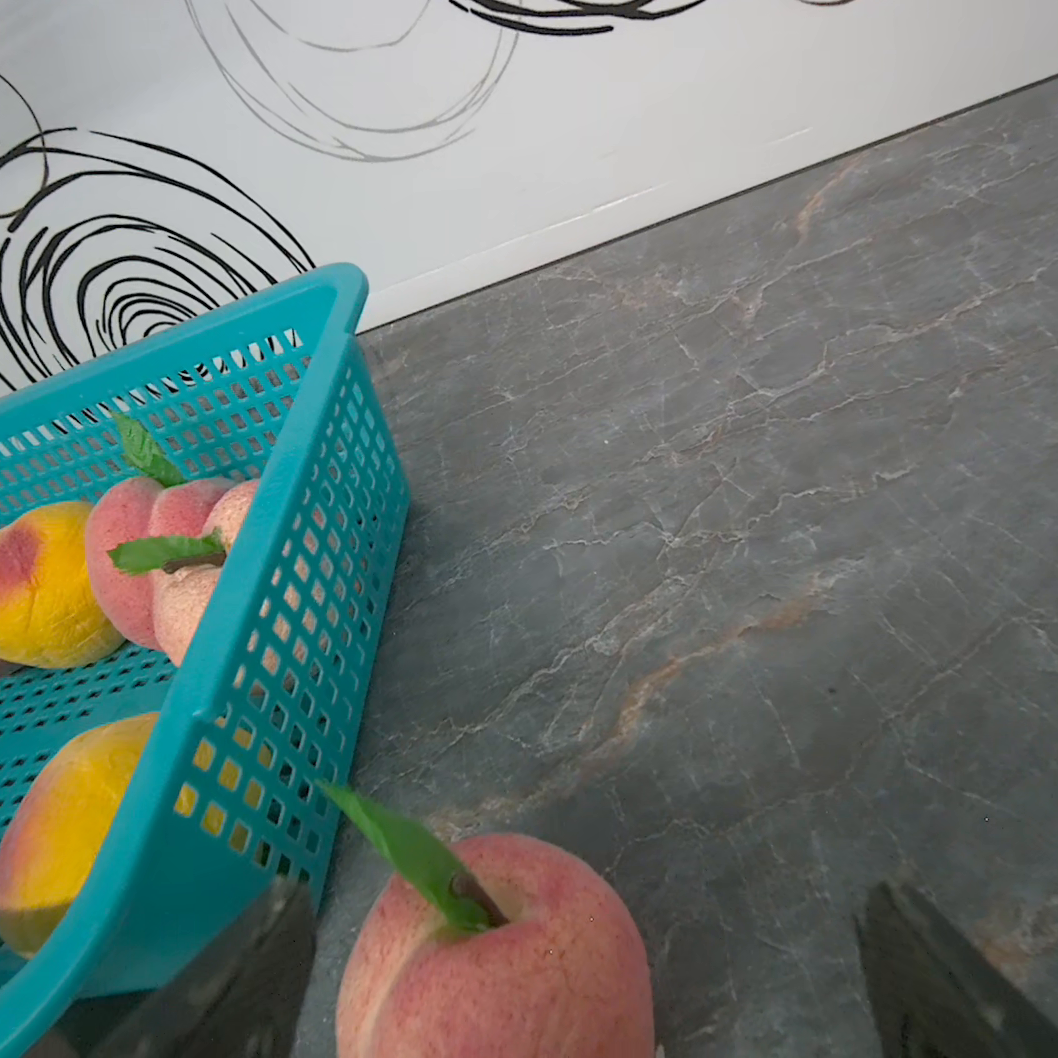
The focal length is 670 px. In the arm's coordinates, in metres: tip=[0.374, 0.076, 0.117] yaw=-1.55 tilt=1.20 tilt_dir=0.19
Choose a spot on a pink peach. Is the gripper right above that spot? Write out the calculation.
Pink peach: pixel (501, 970)
Going straight down, the gripper lands at: (767, 945)
Gap right in the image ≈ -0.041 m
Gap up in the image ≈ -0.009 m
Image right, in the arm's axes = (cos(yaw), sin(yaw)) = (cos(-1.55), sin(-1.55)) = (0.021, -1.000)
Image up, in the arm's axes = (-sin(yaw), cos(yaw)) = (1.000, 0.021)
Move = gap right · image right + gap up · image up = -0.041 · (0.021, -1.000) + (-0.009) · (1.000, 0.021) = (-0.010, 0.041) m
Target = tip + move = (0.374, 0.076) + (-0.010, 0.041) = (0.364, 0.117) m
Distance to move = √((-0.010)² + 0.041²) = 0.042 m
Lined up (within 0.02 m)? 0.042 ≥ 0.02, so no
